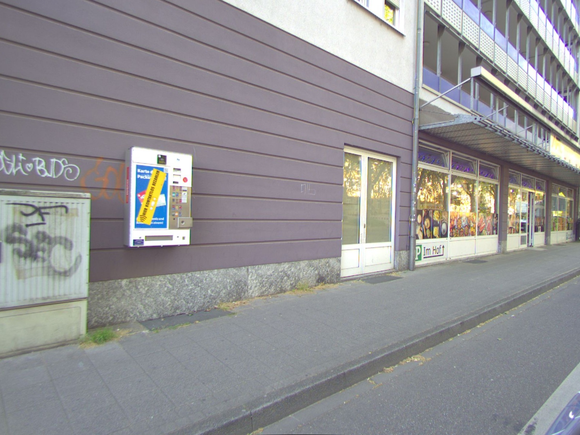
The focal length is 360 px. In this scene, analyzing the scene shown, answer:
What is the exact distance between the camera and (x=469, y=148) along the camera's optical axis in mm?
10150

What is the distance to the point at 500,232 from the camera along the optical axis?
12315mm

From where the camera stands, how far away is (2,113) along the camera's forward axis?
3.32 metres

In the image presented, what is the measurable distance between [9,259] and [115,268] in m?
1.01

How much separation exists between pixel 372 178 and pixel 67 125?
5.40 meters

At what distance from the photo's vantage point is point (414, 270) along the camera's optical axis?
7.85 metres

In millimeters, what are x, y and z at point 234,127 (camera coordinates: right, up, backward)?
(-759, 1199, -4964)

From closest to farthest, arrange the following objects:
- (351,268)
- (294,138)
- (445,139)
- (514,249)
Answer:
(294,138) < (351,268) < (445,139) < (514,249)

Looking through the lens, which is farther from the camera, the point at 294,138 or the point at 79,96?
the point at 294,138

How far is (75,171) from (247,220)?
2.17 metres

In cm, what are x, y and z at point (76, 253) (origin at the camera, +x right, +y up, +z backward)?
(-200, -32, -345)

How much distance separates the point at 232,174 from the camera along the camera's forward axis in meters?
4.94

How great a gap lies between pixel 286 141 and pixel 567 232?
20.8 m

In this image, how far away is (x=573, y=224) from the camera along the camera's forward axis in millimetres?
20344

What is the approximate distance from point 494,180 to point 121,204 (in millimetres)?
11594

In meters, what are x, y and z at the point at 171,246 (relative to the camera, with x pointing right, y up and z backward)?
(-1.43, -0.34, -4.39)

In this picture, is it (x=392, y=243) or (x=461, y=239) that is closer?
(x=392, y=243)

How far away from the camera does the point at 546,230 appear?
16336 millimetres

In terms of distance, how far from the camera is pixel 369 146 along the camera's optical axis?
7.11 m

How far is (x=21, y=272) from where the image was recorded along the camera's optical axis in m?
3.18

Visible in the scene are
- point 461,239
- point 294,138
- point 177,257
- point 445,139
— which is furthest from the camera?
point 461,239

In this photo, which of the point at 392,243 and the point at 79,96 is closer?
the point at 79,96

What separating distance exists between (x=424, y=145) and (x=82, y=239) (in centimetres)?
817
